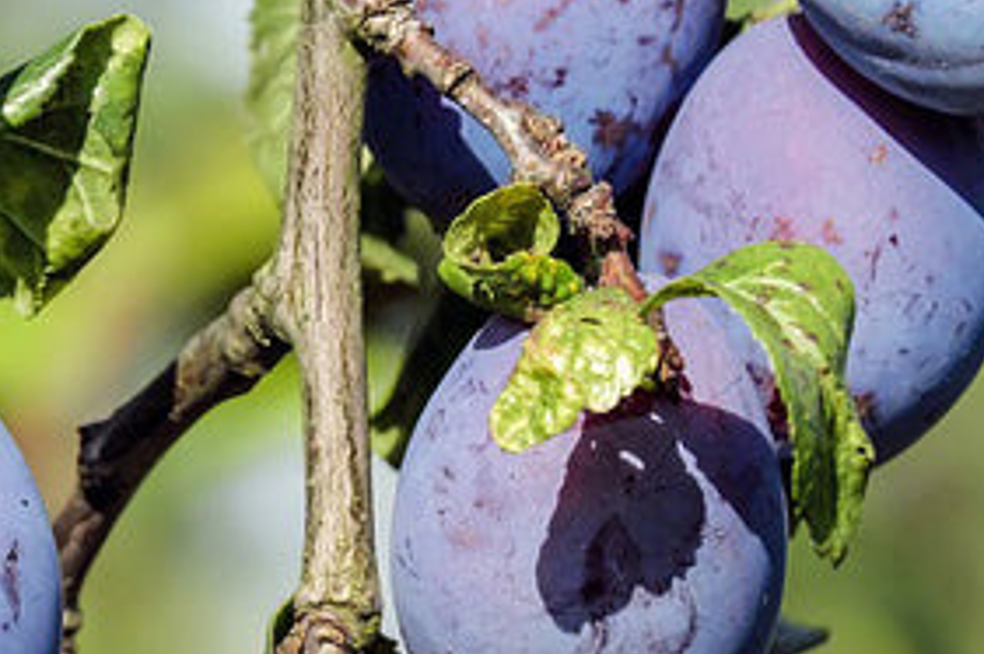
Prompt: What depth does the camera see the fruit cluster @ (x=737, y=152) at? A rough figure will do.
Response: 46 centimetres.

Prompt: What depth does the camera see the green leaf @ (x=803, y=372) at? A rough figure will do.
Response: 40 centimetres.

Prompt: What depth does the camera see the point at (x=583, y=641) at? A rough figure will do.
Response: 42 centimetres.

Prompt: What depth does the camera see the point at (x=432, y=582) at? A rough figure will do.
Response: 42 centimetres.

